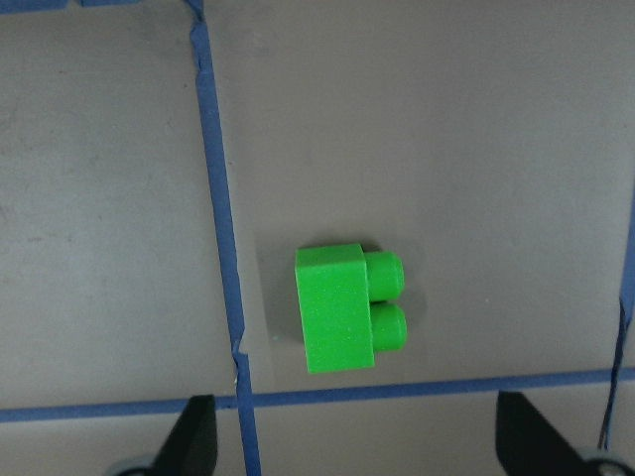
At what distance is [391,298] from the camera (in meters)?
0.253

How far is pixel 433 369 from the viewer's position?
29.4cm

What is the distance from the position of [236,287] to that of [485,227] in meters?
0.150

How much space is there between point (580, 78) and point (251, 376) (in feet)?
0.837

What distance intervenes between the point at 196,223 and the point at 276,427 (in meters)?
0.146

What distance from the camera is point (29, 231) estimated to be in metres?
0.264

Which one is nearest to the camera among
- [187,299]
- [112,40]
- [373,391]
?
[112,40]

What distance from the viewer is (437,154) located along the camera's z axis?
254mm

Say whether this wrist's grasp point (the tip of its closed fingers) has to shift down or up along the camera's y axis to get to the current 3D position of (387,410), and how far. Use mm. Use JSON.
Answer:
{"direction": "down", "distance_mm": 55}

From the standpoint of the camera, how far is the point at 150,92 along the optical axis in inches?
9.52

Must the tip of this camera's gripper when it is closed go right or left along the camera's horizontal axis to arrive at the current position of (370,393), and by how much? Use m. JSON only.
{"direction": "right", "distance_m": 0.021}

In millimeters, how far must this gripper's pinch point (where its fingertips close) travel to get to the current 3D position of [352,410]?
153

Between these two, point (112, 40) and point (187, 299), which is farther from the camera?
point (187, 299)

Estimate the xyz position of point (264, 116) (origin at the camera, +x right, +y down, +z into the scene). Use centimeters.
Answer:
(-2.9, -6.5, 24.6)

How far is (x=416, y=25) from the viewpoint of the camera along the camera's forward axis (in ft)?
0.768

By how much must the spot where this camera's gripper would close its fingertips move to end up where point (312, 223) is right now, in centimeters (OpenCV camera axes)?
(-1.6, -6.6, 10.4)

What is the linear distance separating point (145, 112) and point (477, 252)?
20.2 cm

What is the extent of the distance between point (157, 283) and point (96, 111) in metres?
0.101

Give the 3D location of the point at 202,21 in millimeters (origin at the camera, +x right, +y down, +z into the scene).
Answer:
(-59, -109, 232)

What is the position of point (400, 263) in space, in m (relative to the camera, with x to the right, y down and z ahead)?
(0.044, 0.014, 0.250)

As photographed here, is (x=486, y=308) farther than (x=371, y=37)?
Yes

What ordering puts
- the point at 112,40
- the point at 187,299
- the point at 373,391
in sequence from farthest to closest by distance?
the point at 373,391, the point at 187,299, the point at 112,40

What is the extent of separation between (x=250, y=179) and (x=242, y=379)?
12.9 centimetres

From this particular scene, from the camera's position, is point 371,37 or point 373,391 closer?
point 371,37

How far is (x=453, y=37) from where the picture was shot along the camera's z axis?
236mm

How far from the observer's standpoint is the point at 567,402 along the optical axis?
0.302 m

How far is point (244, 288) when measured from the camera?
0.905ft
